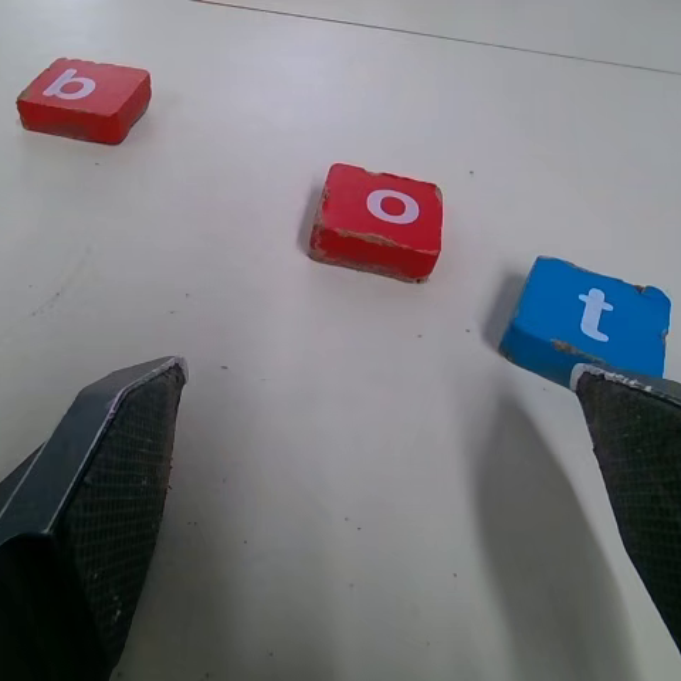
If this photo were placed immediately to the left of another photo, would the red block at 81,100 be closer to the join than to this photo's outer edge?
no

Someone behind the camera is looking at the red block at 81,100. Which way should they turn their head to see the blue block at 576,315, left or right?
right

